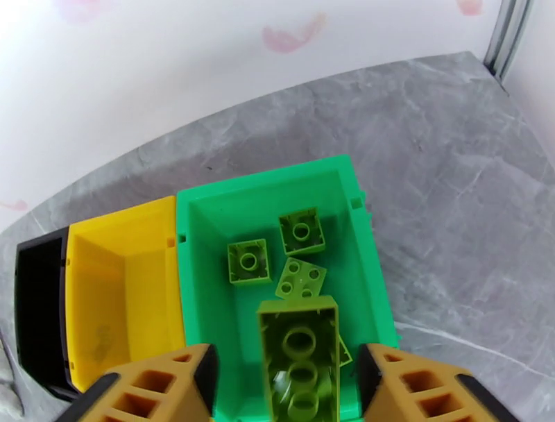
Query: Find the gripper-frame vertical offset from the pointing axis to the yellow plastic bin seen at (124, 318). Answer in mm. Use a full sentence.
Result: The gripper's vertical error to the yellow plastic bin seen at (124, 318), expressed in its own frame, is 118 millimetres down.
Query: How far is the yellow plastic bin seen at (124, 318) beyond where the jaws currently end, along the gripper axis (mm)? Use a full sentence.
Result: The forward offset of the yellow plastic bin seen at (124, 318) from the gripper's fingertips along the approach axis is 110 millimetres.
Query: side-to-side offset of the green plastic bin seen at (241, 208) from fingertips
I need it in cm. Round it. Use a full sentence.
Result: Lining my fingers up with the green plastic bin seen at (241, 208) takes a sideways move of 3 centimetres left.
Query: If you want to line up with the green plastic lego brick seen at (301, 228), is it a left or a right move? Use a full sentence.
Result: With the gripper as reference, the green plastic lego brick seen at (301, 228) sits to the right.
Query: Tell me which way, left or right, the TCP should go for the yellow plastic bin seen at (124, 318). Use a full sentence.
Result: The yellow plastic bin seen at (124, 318) lies to the gripper's left.
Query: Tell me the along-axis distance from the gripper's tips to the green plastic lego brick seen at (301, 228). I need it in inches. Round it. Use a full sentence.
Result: Measured along the approach axis, the fingertips are short of the green plastic lego brick seen at (301, 228) by 6 inches.
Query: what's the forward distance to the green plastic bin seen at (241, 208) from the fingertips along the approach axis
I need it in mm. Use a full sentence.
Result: The remaining forward travel before the fingers are even with the green plastic bin seen at (241, 208) is 129 millimetres.
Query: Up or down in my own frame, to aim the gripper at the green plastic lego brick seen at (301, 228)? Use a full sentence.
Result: In the tool frame, the vertical direction toward the green plastic lego brick seen at (301, 228) is down.
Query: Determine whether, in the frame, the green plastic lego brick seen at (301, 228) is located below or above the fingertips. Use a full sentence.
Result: In the frame, the green plastic lego brick seen at (301, 228) is above the fingertips.
